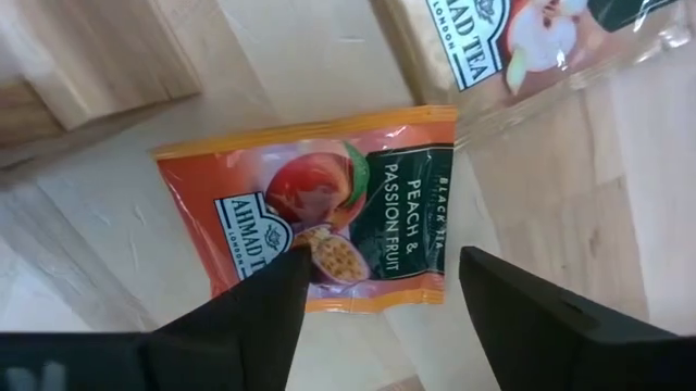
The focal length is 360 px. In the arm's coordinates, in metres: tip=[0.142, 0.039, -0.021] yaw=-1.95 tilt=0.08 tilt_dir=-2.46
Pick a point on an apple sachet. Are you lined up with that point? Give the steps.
Apple sachet: at (545, 32)
Spot straight below the gripper: (382, 256)
Offset right in the image ≈ 0.033 m
Offset up in the image ≈ 0.063 m
Image right, in the arm's axes = (cos(yaw), sin(yaw)) = (cos(-1.95), sin(-1.95)) = (-0.370, -0.929)
Image up, in the arm's axes = (-sin(yaw), cos(yaw)) = (0.929, -0.370)
Move = offset right × image right + offset up × image up = 0.033 × (-0.370, -0.929) + 0.063 × (0.929, -0.370) = (0.046, -0.054) m
New position = tip + move = (0.142, 0.039) + (0.046, -0.054) = (0.188, -0.015) m
Length of the move = √(0.046² + (-0.054)²) = 0.071 m
Lined up (within 0.02 m)? 0.071 ≥ 0.02, so no
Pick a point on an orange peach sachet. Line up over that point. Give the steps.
Orange peach sachet: at (325, 222)
Spot straight below the gripper: (382, 256)
Offset right in the image ≈ -0.018 m
Offset up in the image ≈ 0.018 m
Image right, in the arm's axes = (cos(yaw), sin(yaw)) = (cos(-1.95), sin(-1.95)) = (-0.370, -0.929)
Image up, in the arm's axes = (-sin(yaw), cos(yaw)) = (0.929, -0.370)
Move = offset right × image right + offset up × image up = -0.018 × (-0.370, -0.929) + 0.018 × (0.929, -0.370) = (0.023, 0.010) m
New position = tip + move = (0.142, 0.039) + (0.023, 0.010) = (0.165, 0.049) m
Length of the move = √(0.023² + 0.010²) = 0.025 m
Lined up already (within 0.02 m)? 0.025 ≥ 0.02, so no
